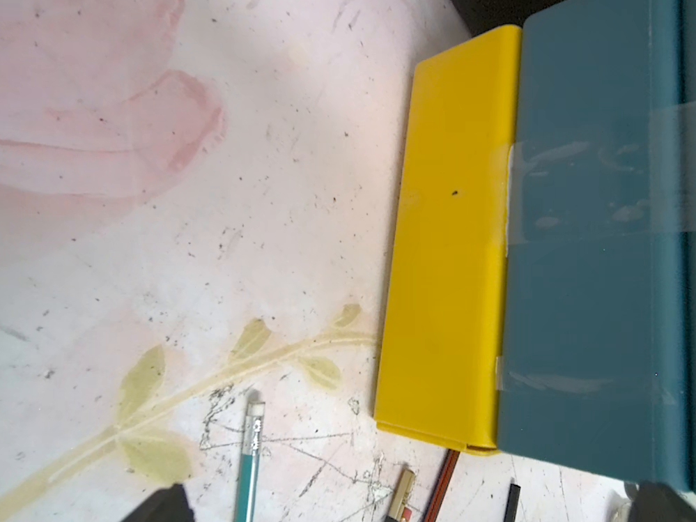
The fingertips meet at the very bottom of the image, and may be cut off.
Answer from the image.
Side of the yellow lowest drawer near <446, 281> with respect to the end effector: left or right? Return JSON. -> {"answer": "right"}
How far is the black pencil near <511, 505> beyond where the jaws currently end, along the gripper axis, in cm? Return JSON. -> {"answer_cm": 17.4}
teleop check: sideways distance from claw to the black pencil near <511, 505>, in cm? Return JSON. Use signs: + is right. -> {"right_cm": 7.7}
